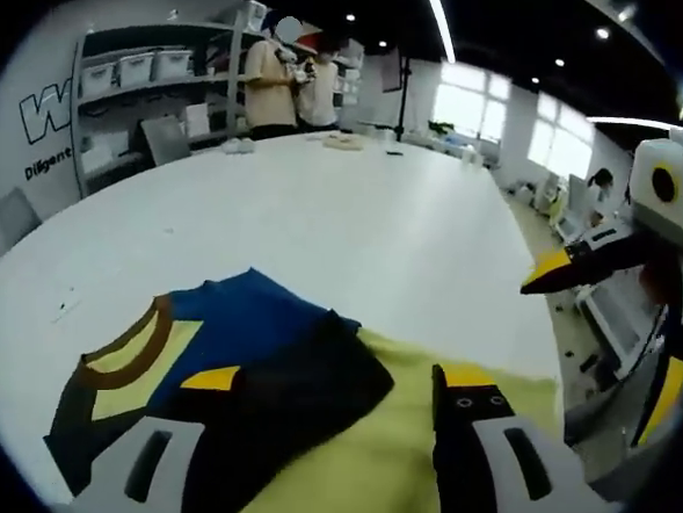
The surface at (x=321, y=293) and the surface at (x=222, y=152) sit about 0.906 m from each other.
From where the picture was taken, the surface at (x=415, y=176) is about 0.765 m away.
The distance between the lens and the surface at (x=222, y=152) is 0.877 m.
In the real scene, the surface at (x=304, y=470) and the surface at (x=429, y=178) are separated by 0.854 m, point to point.
The depth of the surface at (x=386, y=91) is 1.731 m.
